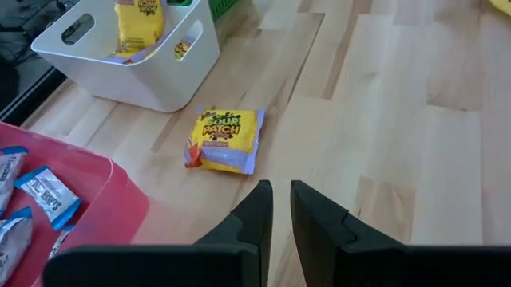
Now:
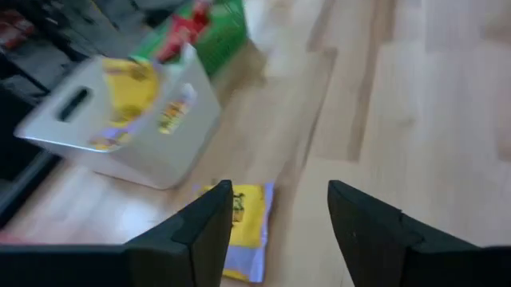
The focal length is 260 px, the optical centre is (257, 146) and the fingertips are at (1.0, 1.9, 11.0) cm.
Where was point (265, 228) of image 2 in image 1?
[257, 140]
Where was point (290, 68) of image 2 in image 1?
[282, 23]
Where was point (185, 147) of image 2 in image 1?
[191, 77]
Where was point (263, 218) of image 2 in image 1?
[255, 133]
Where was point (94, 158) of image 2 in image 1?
[106, 75]
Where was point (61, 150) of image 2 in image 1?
[66, 69]
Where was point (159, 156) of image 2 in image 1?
[171, 79]
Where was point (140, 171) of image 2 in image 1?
[153, 91]
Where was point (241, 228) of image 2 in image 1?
[239, 138]
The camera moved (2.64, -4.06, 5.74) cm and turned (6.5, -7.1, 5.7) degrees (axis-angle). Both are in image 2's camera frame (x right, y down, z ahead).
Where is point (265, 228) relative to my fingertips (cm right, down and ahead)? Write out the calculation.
In image 1: (257, 140)
Lens distortion: small
With the camera's turn undone = (257, 140) rotated by (-6.5, 7.1, -5.7) degrees = (290, 168)
Shift in y = 168 - 228 = -60 px
Pixels from centre = 168 - 146 = 22 px
Depth = (focal length * move down - pixels from centre * move ahead) / shift = (260 * (-4.06) - 22 * 5.74) / (-60) = (-1055.6 - 126.28) / (-60) = -1181.88 / (-60) = 19.7 cm
Right of the camera = (x - centre x) * depth / focal length = (265 - 257) * 19.7 / 260 = 0.6 cm
Down from the camera = (y - centre y) * depth / focal length = (228 - 146) * 19.7 / 260 = 6.2 cm
From the fingertips = (right, down, depth) - fingertips = (0.6, 6.2, 19.7) - (1.0, 1.9, 11.0) = (-0.4, 4.3, 8.7) cm
Between the fingers? no
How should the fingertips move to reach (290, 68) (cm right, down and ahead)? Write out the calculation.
In image 1: (282, 23)
Lens distortion: small
With the camera's turn undone = (282, 23) rotated by (-6.5, 7.1, -5.7) degrees = (302, 52)
Shift in y = 52 - 68 = -16 px
Pixels from centre = 52 - 146 = -94 px
Depth = (focal length * move down - pixels from centre * move ahead) / shift = (260 * (-4.06) - (-94) * 5.74) / (-16) = (-1055.6 - (-539.56)) / (-16) = -516.04 / (-16) = 32.3 cm
Right of the camera = (x - centre x) * depth / focal length = (290 - 257) * 32.3 / 260 = 4.1 cm
Down from the camera = (y - centre y) * depth / focal length = (68 - 146) * 32.3 / 260 = -9.7 cm
From the fingertips = (right, down, depth) - fingertips = (4.1, -9.7, 32.3) - (1.0, 1.9, 11.0) = (3.1, -11.6, 21.3) cm
Between the fingers? no
